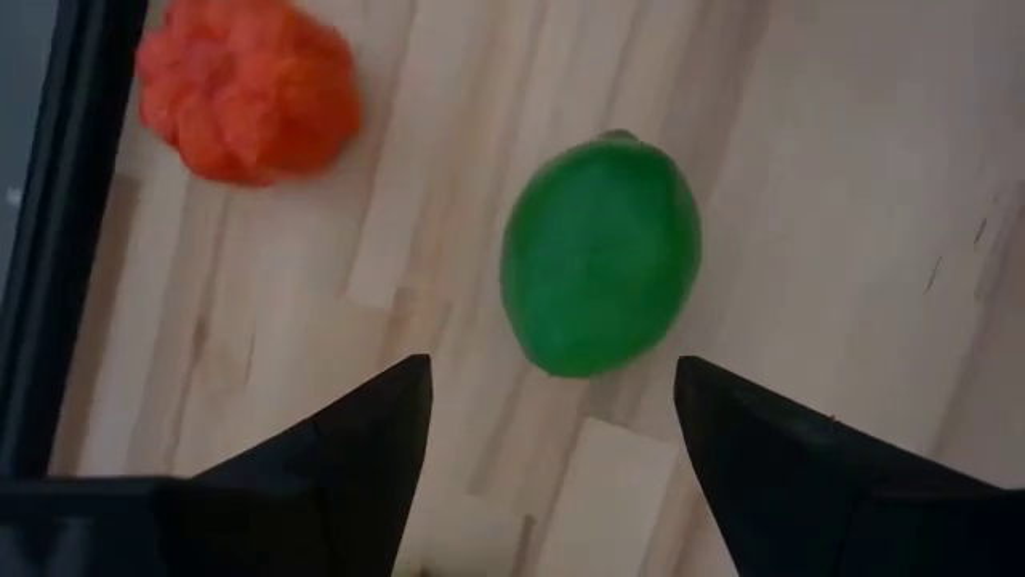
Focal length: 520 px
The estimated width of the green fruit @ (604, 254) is 7.2cm.
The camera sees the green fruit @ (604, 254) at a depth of 16.3cm.
